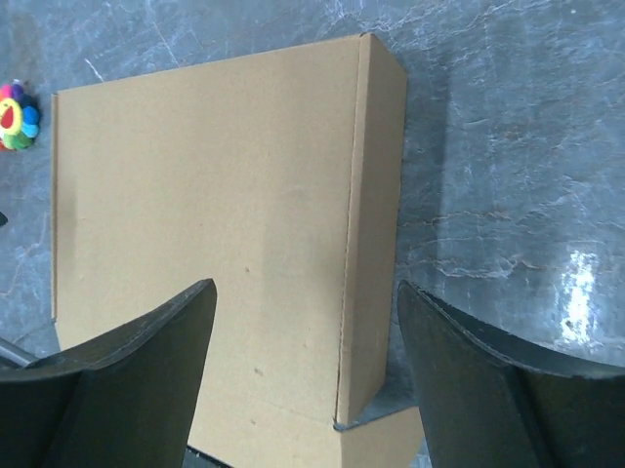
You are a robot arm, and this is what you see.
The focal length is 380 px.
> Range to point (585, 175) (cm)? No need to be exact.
Estimated at 18 cm.
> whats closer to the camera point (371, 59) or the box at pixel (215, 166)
Point (371, 59) is closer to the camera.
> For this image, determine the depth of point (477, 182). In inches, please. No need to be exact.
Roughly 8 in.
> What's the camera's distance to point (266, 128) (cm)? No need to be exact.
Approximately 19 cm.
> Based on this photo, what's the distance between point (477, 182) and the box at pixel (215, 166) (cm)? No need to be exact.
About 14 cm.
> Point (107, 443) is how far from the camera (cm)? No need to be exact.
Approximately 7 cm.
